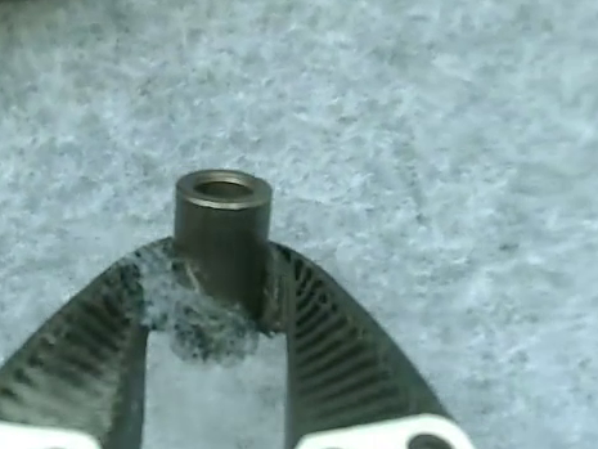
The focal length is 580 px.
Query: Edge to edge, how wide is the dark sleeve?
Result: Looks like 1.7 cm.
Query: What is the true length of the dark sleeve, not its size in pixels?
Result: Around 2.4 cm, longest side.
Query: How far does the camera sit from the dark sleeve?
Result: About 10.2 cm.
